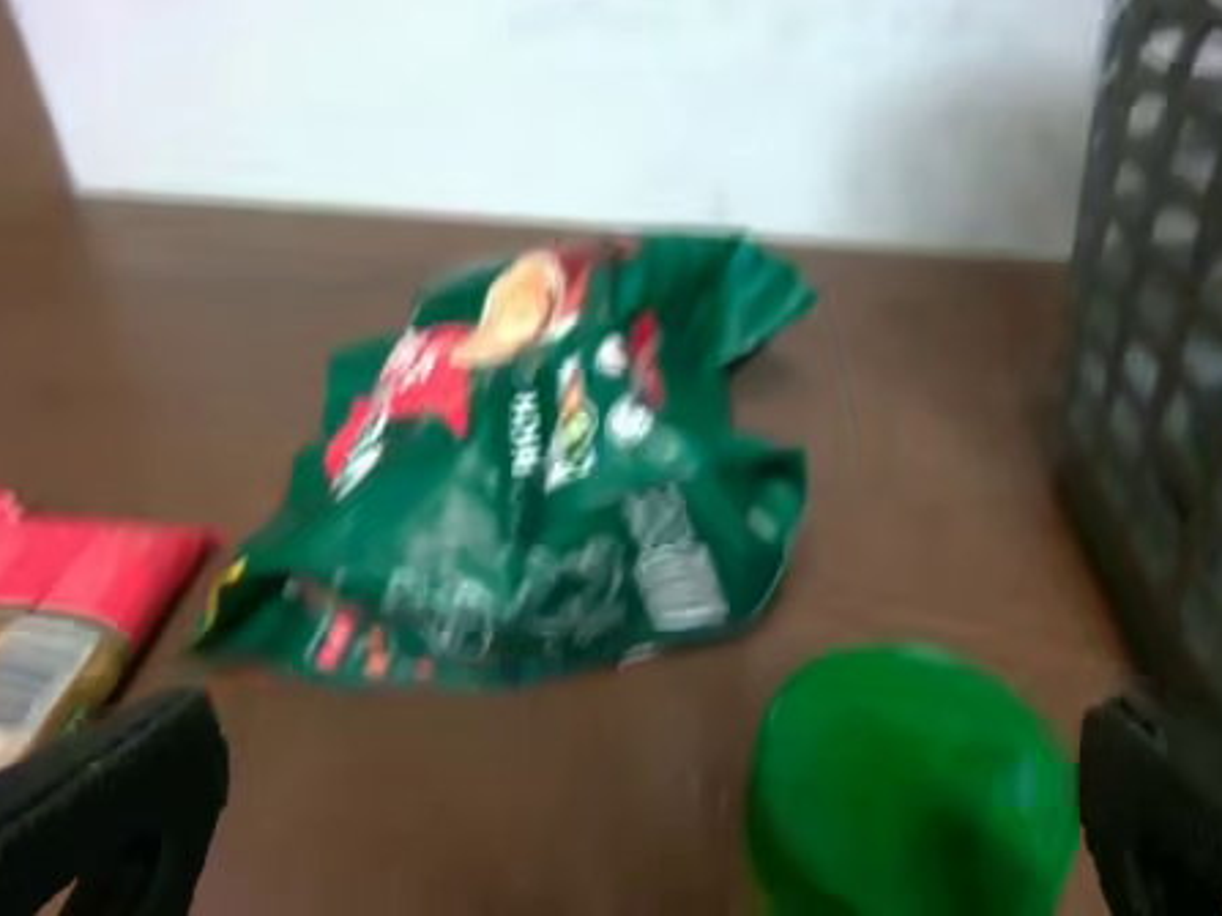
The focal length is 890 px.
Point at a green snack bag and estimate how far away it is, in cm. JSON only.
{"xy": [534, 466], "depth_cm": 27.7}
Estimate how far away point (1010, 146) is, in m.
0.55
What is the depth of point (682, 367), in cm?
36.0
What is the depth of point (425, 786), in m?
0.27
